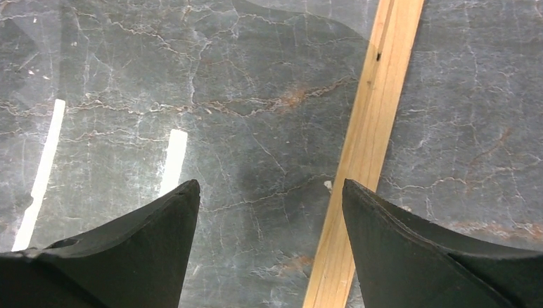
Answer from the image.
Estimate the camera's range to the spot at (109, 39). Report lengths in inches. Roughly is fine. The spot at (109, 39) sits about 7 inches away.
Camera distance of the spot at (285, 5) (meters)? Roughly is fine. Around 0.18 meters.
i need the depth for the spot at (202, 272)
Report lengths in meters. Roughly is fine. It's 0.19 meters away.
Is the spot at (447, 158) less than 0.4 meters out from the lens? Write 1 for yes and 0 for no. 1
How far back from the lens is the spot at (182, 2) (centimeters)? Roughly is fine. Looks like 18 centimeters.
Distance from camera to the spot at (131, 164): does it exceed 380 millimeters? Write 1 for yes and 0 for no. 0
